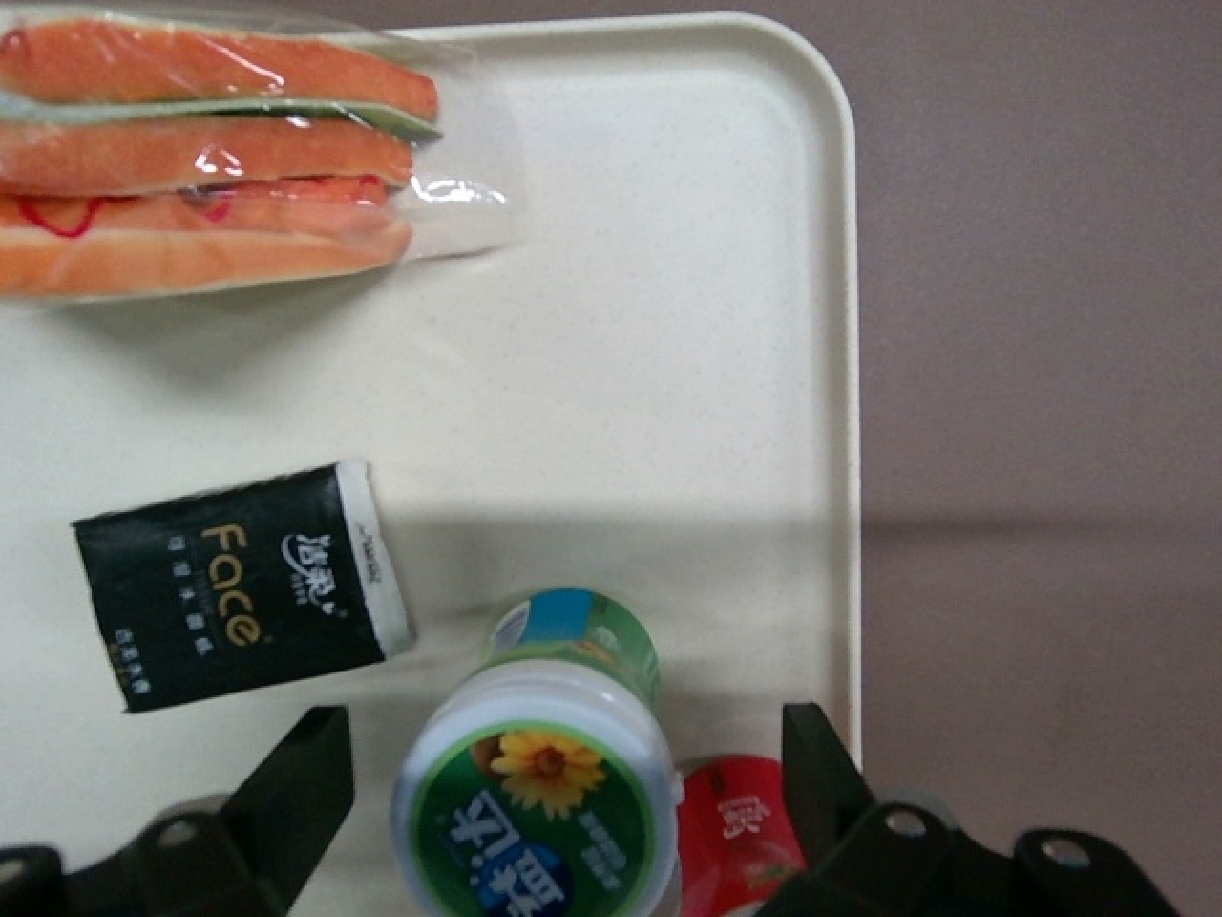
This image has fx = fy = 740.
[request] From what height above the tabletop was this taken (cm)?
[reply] 21.5 centimeters
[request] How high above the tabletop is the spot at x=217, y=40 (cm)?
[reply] 7.5 centimeters
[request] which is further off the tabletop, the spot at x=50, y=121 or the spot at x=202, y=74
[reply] the spot at x=50, y=121
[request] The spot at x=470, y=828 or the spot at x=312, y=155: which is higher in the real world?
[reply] the spot at x=470, y=828
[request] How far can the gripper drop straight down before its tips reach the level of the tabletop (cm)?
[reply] 6.5 centimeters
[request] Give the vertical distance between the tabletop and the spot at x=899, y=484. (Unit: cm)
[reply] 0.0 centimeters
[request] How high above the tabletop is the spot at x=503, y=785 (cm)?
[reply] 8.3 centimeters
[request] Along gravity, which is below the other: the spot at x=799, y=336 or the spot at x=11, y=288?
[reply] the spot at x=799, y=336
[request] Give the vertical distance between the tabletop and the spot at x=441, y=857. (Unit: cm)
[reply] 8.3 centimeters
